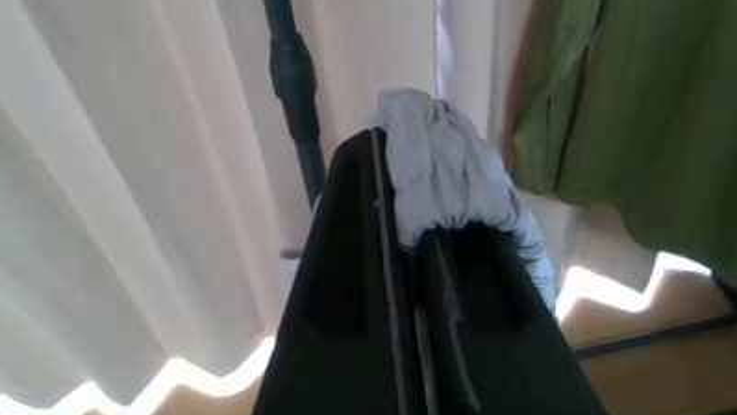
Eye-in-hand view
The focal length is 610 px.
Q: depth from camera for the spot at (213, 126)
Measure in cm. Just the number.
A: 77.0
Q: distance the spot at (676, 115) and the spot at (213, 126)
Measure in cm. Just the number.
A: 55.8
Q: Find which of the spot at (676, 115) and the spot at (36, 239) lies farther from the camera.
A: spot at (36, 239)
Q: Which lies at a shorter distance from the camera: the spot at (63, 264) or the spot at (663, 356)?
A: spot at (63, 264)
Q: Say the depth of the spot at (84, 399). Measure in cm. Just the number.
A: 115.3
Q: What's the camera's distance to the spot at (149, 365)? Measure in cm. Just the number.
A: 115.5
